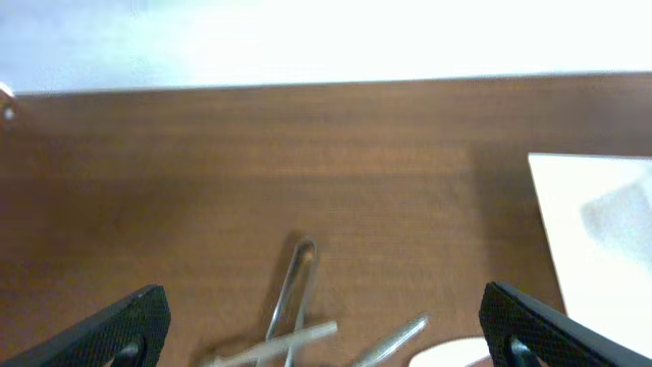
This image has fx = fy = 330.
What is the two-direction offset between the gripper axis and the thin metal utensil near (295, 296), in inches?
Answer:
The alignment correction needed for the thin metal utensil near (295, 296) in gripper coordinates is 1.2 in left and 6.5 in down.
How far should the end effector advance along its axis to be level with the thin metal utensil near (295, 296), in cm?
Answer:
The fingertips would come level with the thin metal utensil near (295, 296) after a forward move of 16.8 cm.
